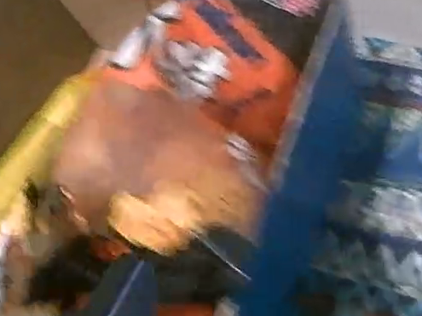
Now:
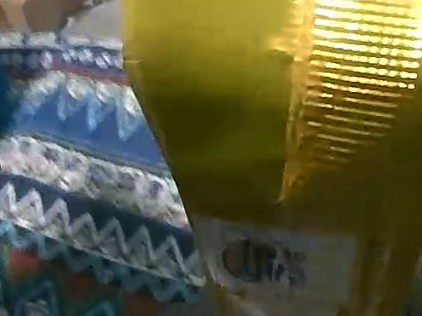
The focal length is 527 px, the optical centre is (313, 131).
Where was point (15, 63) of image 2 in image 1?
[371, 81]
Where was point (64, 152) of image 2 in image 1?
out of view
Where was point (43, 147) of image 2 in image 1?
out of view
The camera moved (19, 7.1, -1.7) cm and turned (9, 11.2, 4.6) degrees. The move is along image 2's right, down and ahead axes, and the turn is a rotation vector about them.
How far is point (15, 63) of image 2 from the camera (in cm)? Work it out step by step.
Same point in image 1: (371, 81)
Lens distortion: too large to triangulate
Depth ~ 34.2 cm
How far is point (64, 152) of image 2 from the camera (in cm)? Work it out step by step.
Same point in image 1: out of view, so can't triangulate
Depth ~ 29.2 cm
